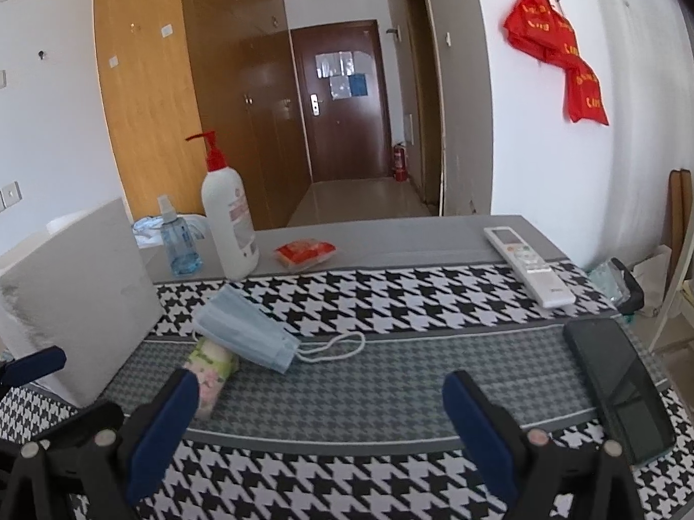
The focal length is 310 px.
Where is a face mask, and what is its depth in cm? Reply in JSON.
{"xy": [231, 321], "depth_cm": 24.5}
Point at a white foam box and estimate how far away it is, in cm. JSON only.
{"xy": [75, 289], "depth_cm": 22.7}
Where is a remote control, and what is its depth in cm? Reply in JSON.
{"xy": [538, 275], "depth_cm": 28.9}
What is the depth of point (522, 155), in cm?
102.0
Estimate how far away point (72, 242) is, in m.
0.222
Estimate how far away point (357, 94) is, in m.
3.149
